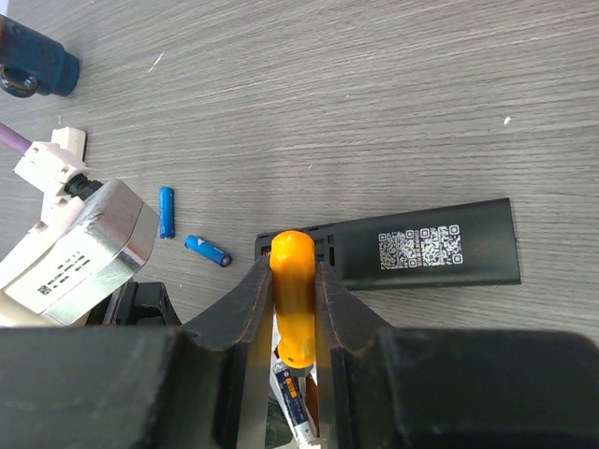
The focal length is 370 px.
Camera distance of the surface at column 185, row 204 (millimeters)? Reply in plain English.
Estimated at 300 millimetres.
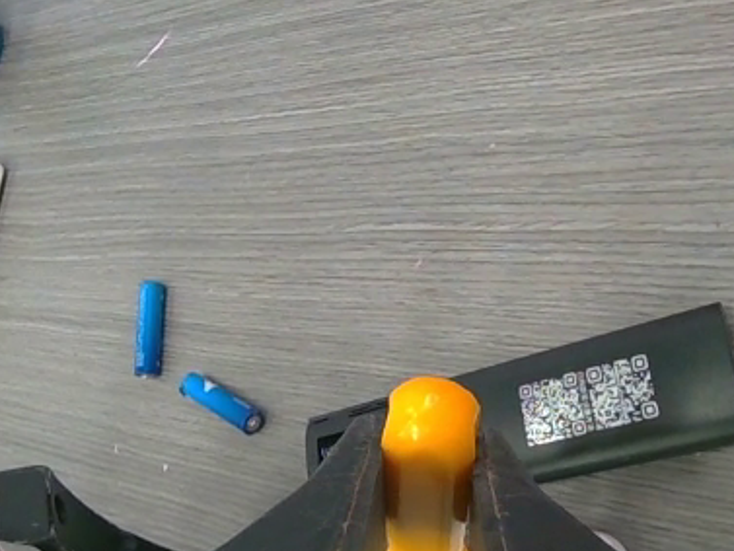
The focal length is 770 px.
Camera distance of the surface at column 24, row 382 (millimeters)? Reply in plain English.
Estimated at 403 millimetres.
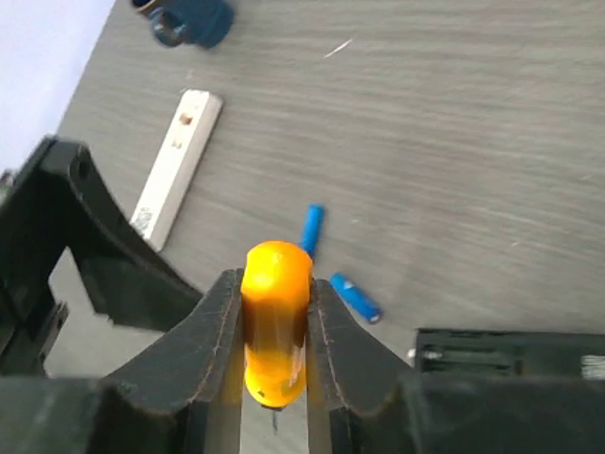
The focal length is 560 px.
Camera distance of the surface at column 48, row 413 (millimeters)? Reply in plain English.
Estimated at 32 millimetres.
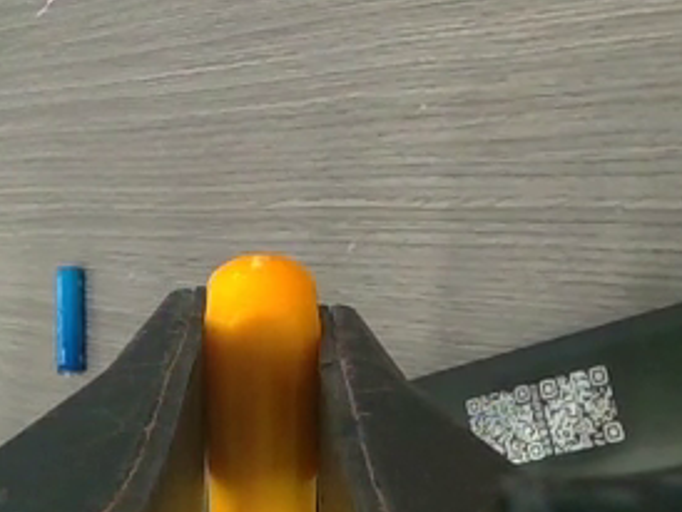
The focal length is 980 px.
Camera distance of the surface at column 75, row 341 (millimeters)? Reply in plain English.
Estimated at 383 millimetres.
